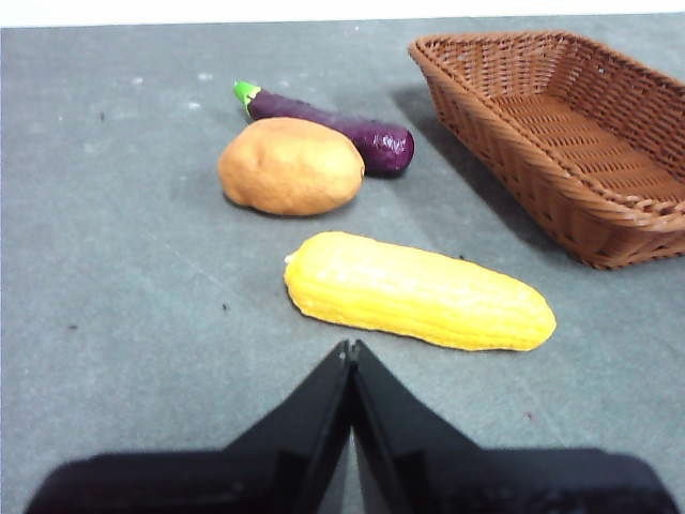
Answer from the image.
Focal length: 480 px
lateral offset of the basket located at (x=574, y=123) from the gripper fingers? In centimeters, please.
20.5cm to the right

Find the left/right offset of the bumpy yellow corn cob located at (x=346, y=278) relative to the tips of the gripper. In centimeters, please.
0.2cm to the left

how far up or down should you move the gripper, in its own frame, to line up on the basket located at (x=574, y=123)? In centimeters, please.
3.0cm up

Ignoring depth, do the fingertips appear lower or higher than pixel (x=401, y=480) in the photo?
higher

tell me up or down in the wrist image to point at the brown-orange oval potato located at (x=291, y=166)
up

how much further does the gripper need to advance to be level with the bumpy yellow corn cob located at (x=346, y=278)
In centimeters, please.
roughly 9.6cm

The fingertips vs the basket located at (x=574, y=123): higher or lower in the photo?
lower

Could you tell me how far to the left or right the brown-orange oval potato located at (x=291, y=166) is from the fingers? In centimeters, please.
3.5cm to the left

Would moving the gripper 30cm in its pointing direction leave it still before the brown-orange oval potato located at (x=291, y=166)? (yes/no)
no

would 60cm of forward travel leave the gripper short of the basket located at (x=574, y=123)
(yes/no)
no

